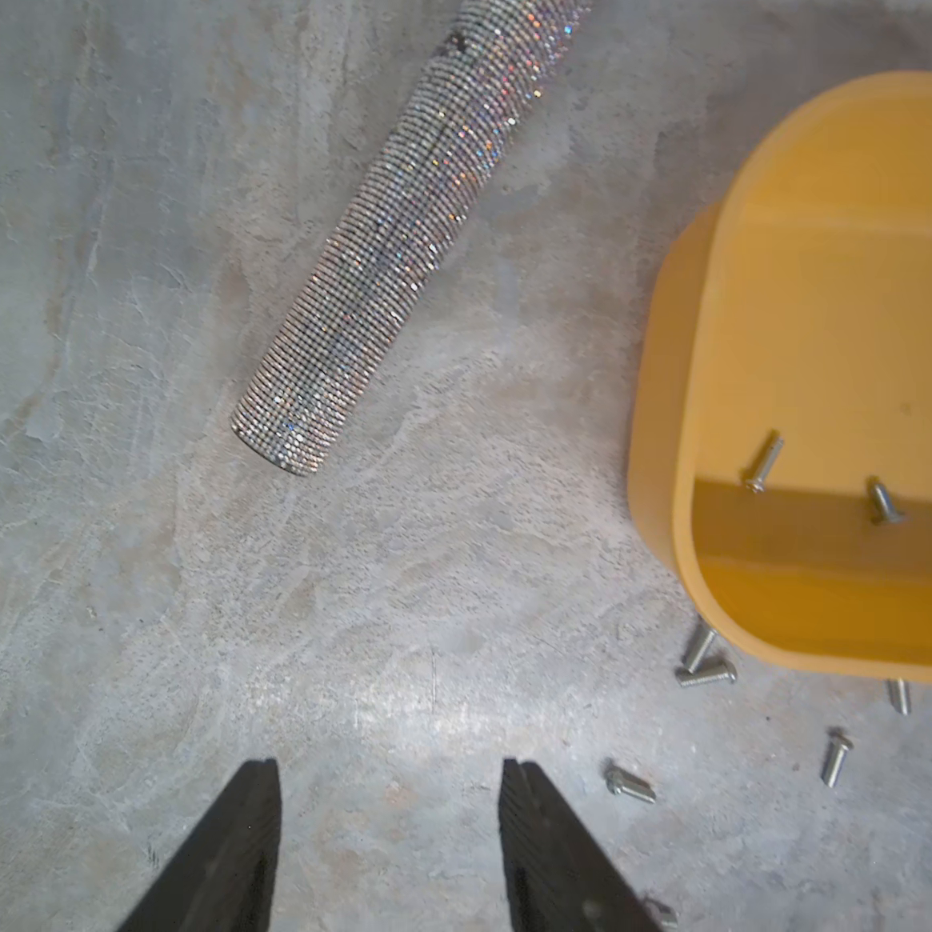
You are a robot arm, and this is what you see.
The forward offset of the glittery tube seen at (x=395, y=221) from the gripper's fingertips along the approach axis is 13cm.
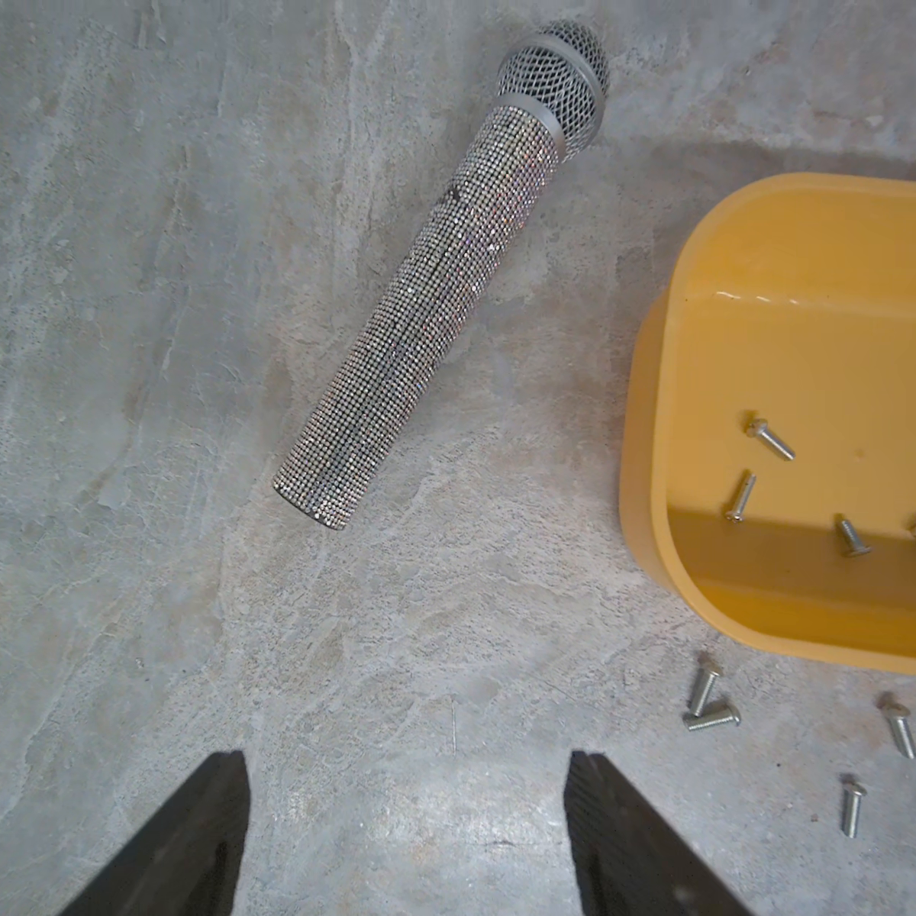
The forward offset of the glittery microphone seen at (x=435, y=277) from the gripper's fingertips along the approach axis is 16cm.
